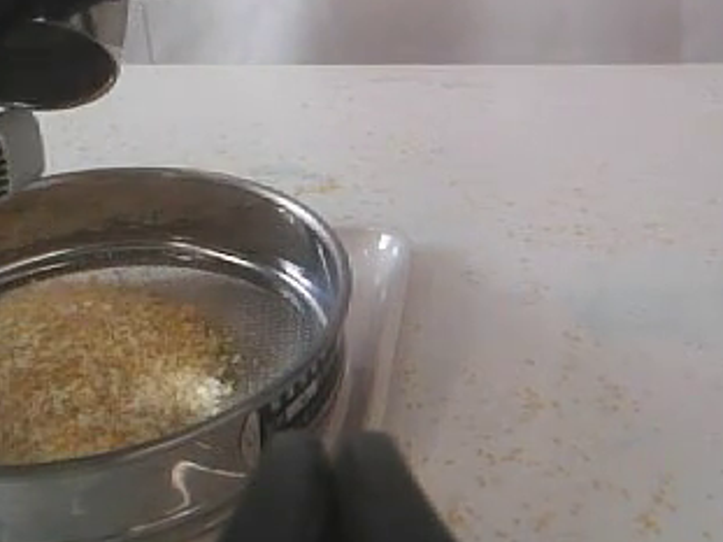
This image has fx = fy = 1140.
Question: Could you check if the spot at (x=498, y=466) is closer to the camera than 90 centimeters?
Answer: yes

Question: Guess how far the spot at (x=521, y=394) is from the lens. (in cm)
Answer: 44.0 centimeters

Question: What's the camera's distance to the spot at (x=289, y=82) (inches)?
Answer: 29.8 inches

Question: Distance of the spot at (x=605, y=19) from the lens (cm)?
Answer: 78.4 centimeters

